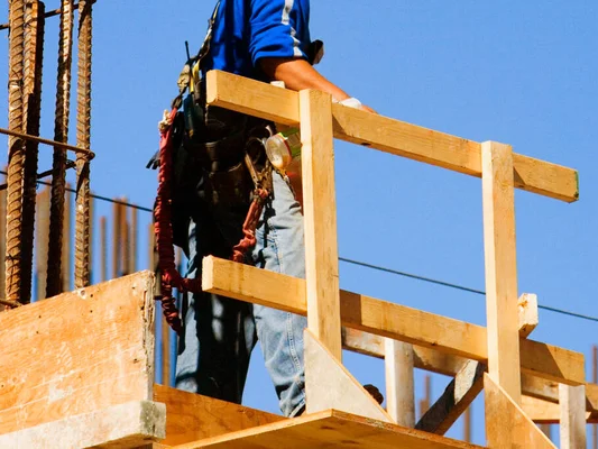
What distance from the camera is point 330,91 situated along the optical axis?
53.3 feet

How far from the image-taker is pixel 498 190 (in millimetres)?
16280

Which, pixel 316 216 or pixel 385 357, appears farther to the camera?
pixel 385 357

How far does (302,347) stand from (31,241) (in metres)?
2.44

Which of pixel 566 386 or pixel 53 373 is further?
pixel 566 386

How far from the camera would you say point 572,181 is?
17045 millimetres

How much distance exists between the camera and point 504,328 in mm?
15967

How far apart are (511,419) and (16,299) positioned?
134 inches

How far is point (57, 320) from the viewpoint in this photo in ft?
48.7

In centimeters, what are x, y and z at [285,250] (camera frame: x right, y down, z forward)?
(-7, 13, 1678)

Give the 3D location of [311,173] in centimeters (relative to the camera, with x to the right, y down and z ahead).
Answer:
(5, -22, 1498)

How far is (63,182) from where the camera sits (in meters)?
19.0

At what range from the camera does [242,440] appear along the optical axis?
13.9 m

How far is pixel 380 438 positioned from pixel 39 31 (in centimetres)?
612

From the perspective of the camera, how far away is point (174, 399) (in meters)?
15.4

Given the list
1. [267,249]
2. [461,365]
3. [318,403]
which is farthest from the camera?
[461,365]

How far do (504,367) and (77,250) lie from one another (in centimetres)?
348

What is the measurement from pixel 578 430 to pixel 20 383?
7.41 metres

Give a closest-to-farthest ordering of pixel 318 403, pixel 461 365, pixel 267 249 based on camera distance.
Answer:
pixel 318 403
pixel 267 249
pixel 461 365

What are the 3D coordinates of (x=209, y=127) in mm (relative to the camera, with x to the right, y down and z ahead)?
(-452, -489, 17501)

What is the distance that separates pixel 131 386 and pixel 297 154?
225 cm

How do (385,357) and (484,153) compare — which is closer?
(484,153)

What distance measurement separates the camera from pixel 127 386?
14.0 metres
